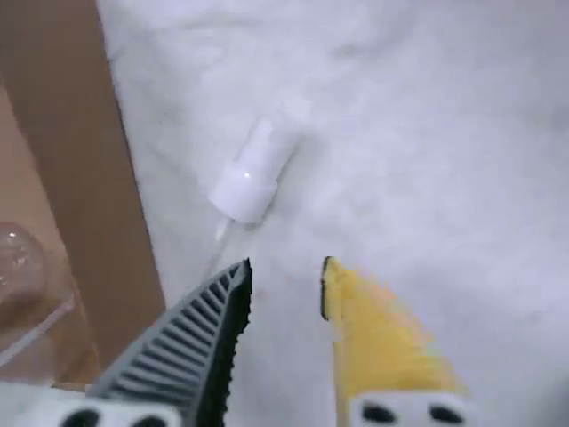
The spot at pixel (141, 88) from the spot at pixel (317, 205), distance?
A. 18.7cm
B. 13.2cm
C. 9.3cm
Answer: C.
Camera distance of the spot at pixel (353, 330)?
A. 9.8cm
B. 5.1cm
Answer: A.
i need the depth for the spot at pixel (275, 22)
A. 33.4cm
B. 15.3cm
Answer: B.
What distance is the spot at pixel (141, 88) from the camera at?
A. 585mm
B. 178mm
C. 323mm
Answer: B.
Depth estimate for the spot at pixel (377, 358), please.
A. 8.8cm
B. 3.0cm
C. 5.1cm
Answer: A.
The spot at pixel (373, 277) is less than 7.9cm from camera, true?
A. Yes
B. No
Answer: B.
